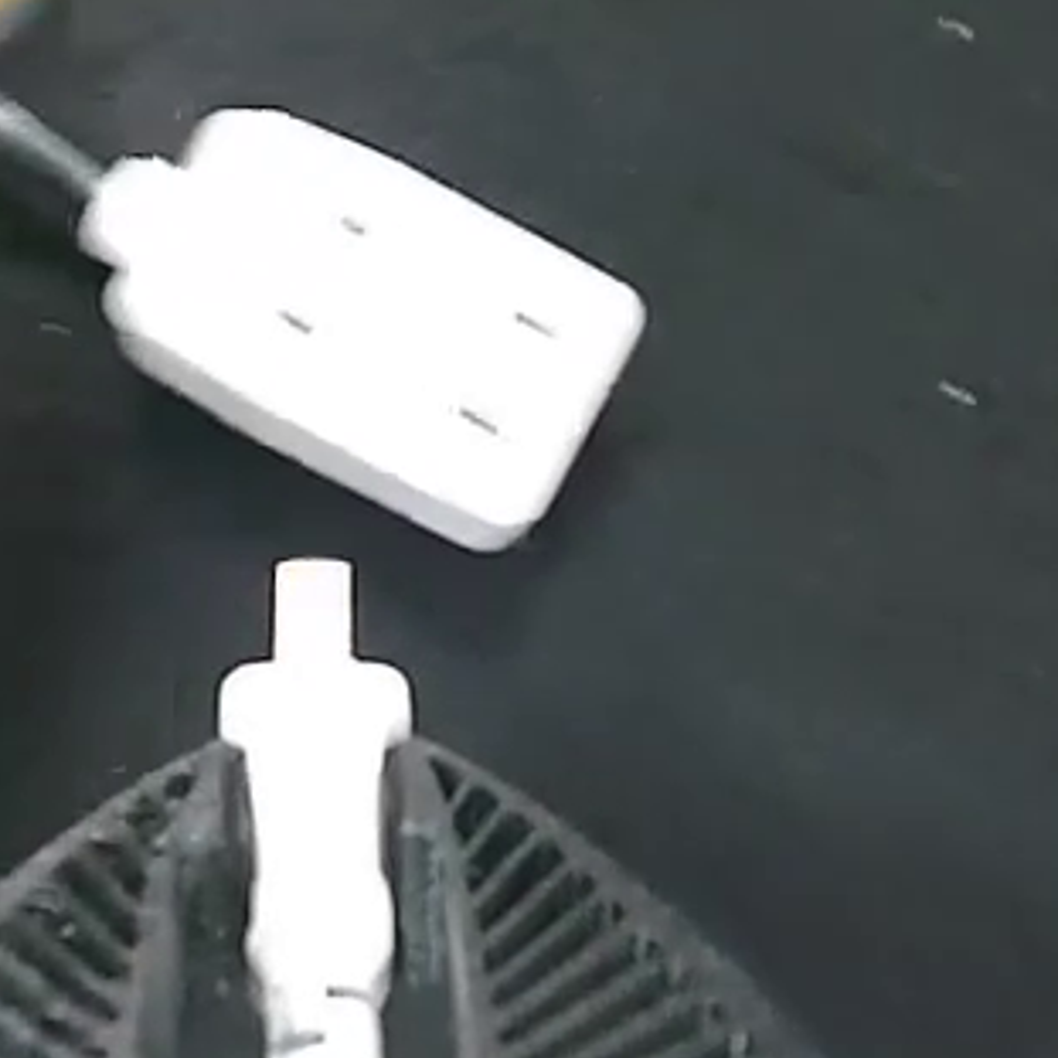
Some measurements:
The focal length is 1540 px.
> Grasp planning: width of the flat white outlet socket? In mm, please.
31
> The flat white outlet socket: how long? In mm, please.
58
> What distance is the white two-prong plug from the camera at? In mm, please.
126
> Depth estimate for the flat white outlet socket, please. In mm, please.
155
